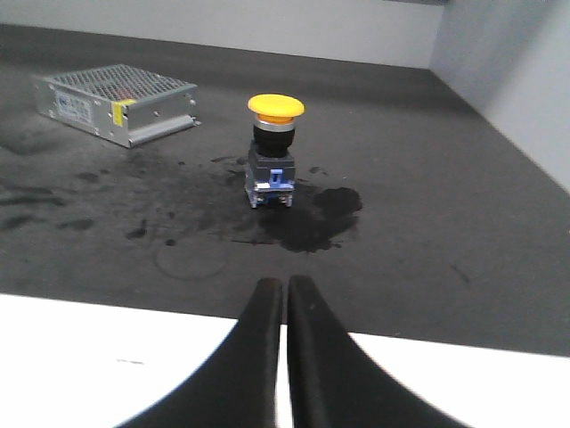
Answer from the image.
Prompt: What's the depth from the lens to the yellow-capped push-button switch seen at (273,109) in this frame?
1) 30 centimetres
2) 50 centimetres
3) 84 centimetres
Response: 1)

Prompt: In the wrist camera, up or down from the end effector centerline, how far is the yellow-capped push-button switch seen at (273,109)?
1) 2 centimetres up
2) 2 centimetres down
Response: 1)

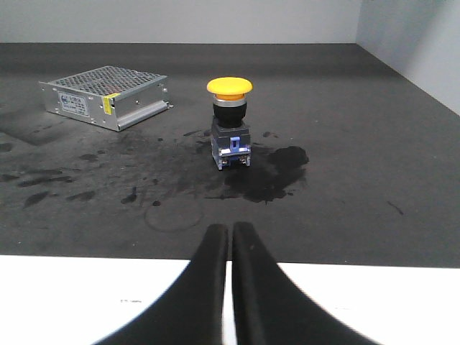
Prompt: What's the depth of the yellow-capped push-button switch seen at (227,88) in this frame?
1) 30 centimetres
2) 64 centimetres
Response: 1)

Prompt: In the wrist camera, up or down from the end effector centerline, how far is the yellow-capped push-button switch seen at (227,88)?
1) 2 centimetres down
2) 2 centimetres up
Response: 2)

